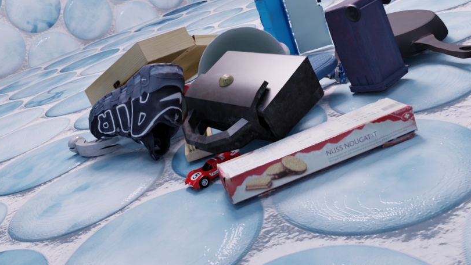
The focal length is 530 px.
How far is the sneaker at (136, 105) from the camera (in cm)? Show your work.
Edges: (154, 63), (155, 160)
Physical span across the line of sight ≈ 17.7 cm
Span in the image = sqrt((155 - 154)^2 + (160 - 63)^2) = 97 px
Depth = focal length * physical span / span in the image = 530 * 17.7 / 97 = 96.7 cm
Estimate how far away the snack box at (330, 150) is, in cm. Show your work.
Edges: (222, 184), (413, 111)
Physical span across the line of sight ≈ 28.2 cm
Span in the image = sqrt((413 - 222)^2 + (184 - 111)^2) = 204 px
Depth = focal length * physical span / span in the image = 530 * 28.2 / 204 = 73.3 cm
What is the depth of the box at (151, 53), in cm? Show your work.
Edges: (88, 86), (206, 46)
Physical span across the line of sight ≈ 26.5 cm
Span in the image = sqrt((206 - 88)^2 + (86 - 46)^2) = 125 px
Depth = focal length * physical span / span in the image = 530 * 26.5 / 125 = 112.4 cm
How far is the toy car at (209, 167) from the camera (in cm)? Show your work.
Edges: (188, 184), (239, 150)
Physical span across the line of sight ≈ 9.2 cm
Span in the image = sqrt((239 - 188)^2 + (184 - 150)^2) = 61 px
Depth = focal length * physical span / span in the image = 530 * 9.2 / 61 = 79.9 cm
